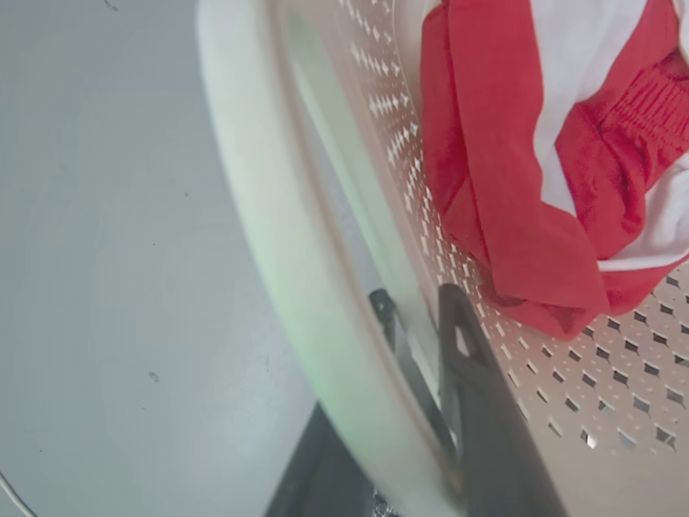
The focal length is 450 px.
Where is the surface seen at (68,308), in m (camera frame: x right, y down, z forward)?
(-0.286, 0.053, 0.520)

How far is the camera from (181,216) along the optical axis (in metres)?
0.488

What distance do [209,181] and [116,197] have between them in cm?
9.9

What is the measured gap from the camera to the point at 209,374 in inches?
20.52

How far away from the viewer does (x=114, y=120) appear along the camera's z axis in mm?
490

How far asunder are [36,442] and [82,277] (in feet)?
0.662

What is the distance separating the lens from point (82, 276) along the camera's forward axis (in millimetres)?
513

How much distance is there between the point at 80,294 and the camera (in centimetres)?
51.6

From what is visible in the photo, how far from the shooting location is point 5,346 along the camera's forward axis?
53.1cm

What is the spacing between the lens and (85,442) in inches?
21.45

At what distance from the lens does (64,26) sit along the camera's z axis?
0.480 metres

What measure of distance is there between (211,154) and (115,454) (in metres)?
0.356

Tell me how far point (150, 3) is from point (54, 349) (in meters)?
0.369

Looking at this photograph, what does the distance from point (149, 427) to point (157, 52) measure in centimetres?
39.7

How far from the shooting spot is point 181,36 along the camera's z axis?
46.7 centimetres

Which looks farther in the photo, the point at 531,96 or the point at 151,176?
the point at 151,176

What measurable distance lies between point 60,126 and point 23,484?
1.325ft

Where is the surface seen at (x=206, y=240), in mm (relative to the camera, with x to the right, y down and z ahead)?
(-137, -18, 489)

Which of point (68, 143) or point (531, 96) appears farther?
point (68, 143)

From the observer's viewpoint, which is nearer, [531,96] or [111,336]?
[531,96]

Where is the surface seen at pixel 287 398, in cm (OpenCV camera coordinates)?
(-6.3, 15.7, 51.9)
